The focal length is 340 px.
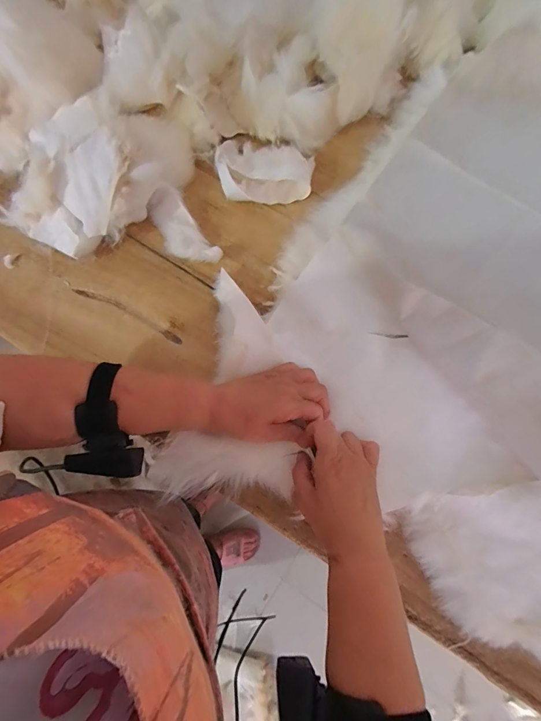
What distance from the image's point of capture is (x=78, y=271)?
472 millimetres

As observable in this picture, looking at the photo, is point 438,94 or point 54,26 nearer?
point 54,26

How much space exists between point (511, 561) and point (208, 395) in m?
0.376

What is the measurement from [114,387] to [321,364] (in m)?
0.239

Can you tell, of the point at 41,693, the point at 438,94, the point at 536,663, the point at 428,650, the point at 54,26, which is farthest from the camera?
the point at 428,650

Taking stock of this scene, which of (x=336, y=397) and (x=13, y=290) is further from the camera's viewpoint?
(x=13, y=290)

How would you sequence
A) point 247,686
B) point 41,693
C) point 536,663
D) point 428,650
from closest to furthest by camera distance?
point 41,693 < point 536,663 < point 247,686 < point 428,650

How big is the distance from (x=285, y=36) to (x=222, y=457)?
60.1cm

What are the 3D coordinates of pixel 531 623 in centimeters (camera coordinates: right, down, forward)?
(27.4, 27.6, 35.9)

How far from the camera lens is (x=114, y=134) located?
0.438 metres

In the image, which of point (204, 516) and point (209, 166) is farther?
point (204, 516)

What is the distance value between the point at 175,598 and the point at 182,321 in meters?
0.314

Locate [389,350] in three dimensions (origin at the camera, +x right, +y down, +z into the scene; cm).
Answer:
(14.9, -1.2, 42.8)

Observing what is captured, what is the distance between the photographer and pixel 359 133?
53.2 centimetres

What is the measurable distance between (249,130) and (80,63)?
24.2 centimetres

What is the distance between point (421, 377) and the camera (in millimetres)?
415

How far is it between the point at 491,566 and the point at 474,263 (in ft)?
1.192

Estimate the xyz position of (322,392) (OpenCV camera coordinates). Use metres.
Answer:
(0.062, 0.038, 0.406)

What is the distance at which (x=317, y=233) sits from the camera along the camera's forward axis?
0.466 m

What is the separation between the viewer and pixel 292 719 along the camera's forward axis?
10.62 inches

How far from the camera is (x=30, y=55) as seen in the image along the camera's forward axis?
0.452 metres

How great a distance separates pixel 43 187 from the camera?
44.9cm

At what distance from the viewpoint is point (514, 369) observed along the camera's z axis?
15.24 inches
